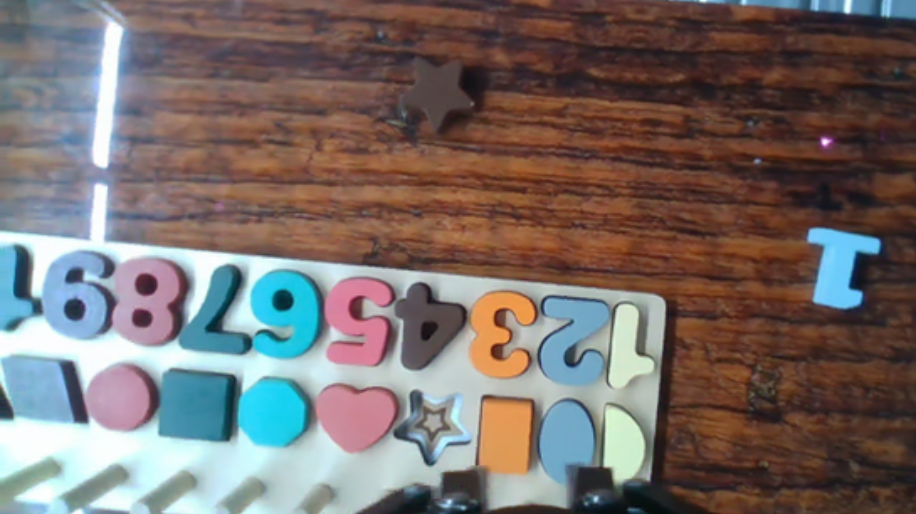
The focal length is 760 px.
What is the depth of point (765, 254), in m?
0.422
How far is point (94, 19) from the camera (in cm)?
41.8
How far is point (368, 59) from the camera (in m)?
0.419
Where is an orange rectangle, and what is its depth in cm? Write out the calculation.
Pixel: (506, 430)
Edge pixels: (503, 473), (508, 399)
Apparent span = sqrt((508 - 503)^2 + (473 - 399)^2) = 74 px
True span ≈ 4.0 cm
Distance from the camera = focal length * true span / apparent span = 760 * 4.0 / 74 = 41.1 cm
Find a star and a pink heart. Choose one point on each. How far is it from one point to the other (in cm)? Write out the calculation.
Star: at (434, 94), depth ≈ 40.5 cm
Pink heart: at (357, 412), depth ≈ 41.1 cm
Difference in the image plane ≈ 17.6 cm
Depth difference = 41.1 - 40.5 = 0.6 cm
Total distance = sqrt(difference in the image plane^2 + depth difference^2) = sqrt(17.6^2 + 0.6^2) = 17.6 cm
